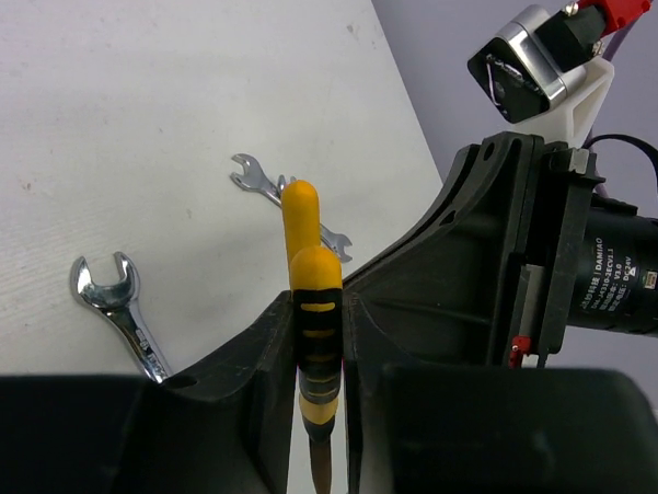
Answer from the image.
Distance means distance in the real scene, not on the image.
Compute the norm of the vector from the point at (235,179) to the point at (182,204). No need to be exact.
about 6 cm
Which is the more faraway one, the point at (134,48) or the point at (428,173)?
the point at (428,173)
The point at (369,168) or the point at (235,179), farther from camera?
the point at (369,168)
Is the point at (168,6) at a shallower depth than the point at (393,377)? (yes/no)
no
what is distance of the point at (182,204) to the camera
No need to be exact.
about 32 cm
